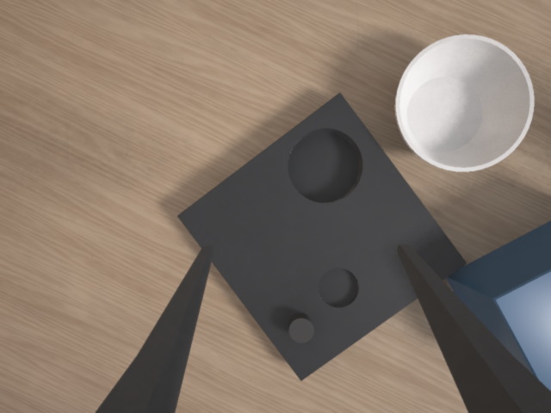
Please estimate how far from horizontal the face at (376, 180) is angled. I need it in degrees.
0
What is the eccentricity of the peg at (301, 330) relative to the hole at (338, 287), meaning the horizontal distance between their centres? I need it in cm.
3.5
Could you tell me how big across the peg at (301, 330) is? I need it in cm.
1.6
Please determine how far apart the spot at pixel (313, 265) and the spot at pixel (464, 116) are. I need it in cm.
14.1
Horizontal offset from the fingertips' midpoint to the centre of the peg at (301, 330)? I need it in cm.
6.3
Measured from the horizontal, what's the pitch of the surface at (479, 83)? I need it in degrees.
48
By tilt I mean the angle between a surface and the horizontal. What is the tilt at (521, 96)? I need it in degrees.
69
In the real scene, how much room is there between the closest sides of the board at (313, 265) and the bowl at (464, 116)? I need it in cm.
1.3
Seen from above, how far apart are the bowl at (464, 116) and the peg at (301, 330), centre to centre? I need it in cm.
17.0
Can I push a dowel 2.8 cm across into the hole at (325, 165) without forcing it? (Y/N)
Y.
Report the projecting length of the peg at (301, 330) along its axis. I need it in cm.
0.8
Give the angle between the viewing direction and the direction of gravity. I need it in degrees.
2
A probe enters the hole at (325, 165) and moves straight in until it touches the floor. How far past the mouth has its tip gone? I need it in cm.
1.0
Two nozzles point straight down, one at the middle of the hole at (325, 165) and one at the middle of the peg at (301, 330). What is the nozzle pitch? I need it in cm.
10.7
